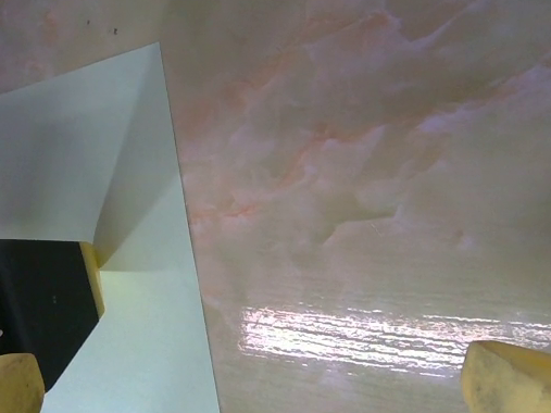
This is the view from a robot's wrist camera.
To reach the marble at (377, 97), does the paper at (66, 157) need to go left or right, judging by the image?
[1] right [2] left
-> 1
Toward the marble at (377, 97): does the paper at (66, 157) go closer to the camera or farther from the camera?
[1] closer [2] farther
-> 1
